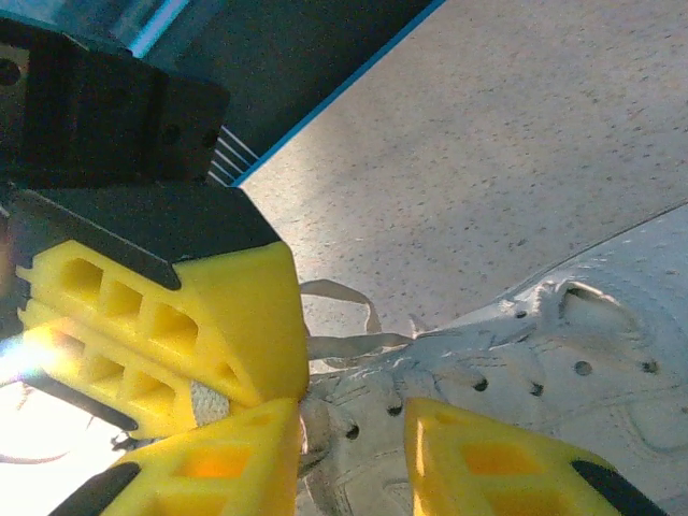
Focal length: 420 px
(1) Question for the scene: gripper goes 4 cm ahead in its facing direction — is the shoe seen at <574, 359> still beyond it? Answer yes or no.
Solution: No.
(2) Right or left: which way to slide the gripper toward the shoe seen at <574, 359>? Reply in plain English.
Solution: Relative to my fingers, the shoe seen at <574, 359> is on my right.
